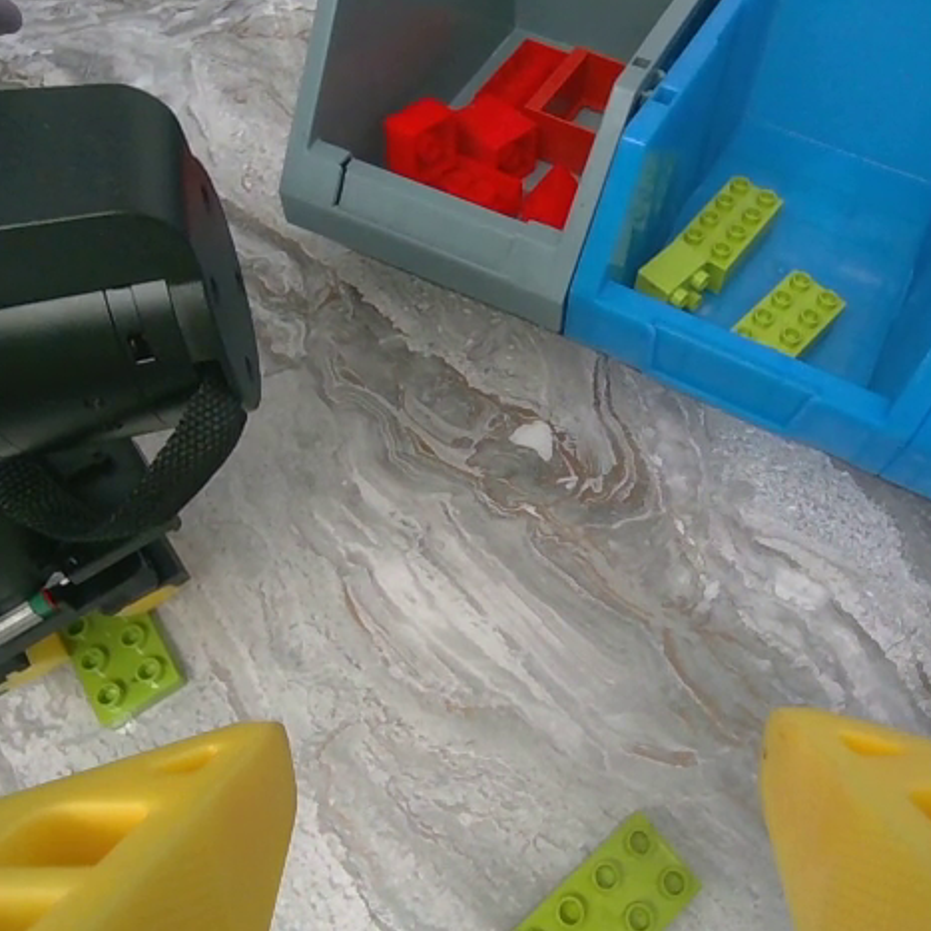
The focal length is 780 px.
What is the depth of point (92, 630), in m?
0.302
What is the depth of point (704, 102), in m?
0.362
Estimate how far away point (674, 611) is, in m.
0.325
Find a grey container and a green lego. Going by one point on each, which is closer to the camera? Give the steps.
Grey container: at (397, 42), depth ≈ 39.9 cm
Green lego: at (126, 666), depth ≈ 29.7 cm
Depths: 29.7 < 39.9
Answer: green lego
